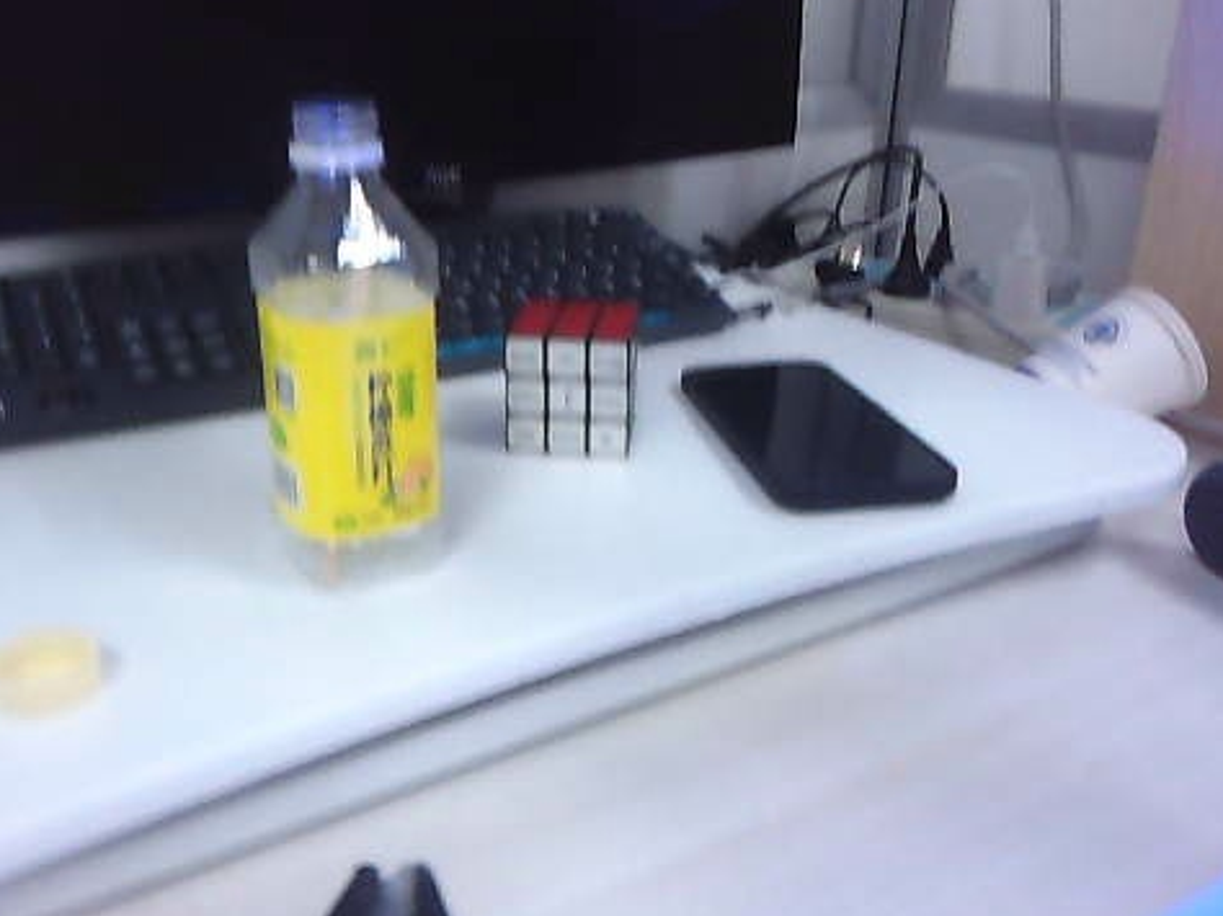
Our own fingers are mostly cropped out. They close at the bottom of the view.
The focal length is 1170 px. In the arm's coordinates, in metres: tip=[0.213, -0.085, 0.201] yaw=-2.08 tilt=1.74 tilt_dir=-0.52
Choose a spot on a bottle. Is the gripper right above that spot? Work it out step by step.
Bottle: at (341, 256)
Where the gripper would land: below the picture
Offset right in the picture ≈ -0.050 m
Offset up in the picture ≈ 0.311 m
Picture right, in the arm's axes = (cos(yaw), sin(yaw)) = (cos(-2.08), sin(-2.08)) = (-0.487, -0.873)
Picture up, in the arm's axes = (-sin(yaw), cos(yaw)) = (0.873, -0.487)
Move = offset right · picture right + offset up · picture up = -0.050 · (-0.487, -0.873) + 0.311 · (0.873, -0.487) = (0.296, -0.108) m
New position = tip + move = (0.213, -0.085) + (0.296, -0.108) = (0.509, -0.193) m
Length of the move = √(0.296² + (-0.108)²) = 0.315 m
Lined up (within 0.02 m)? 0.315 ≥ 0.02, so no
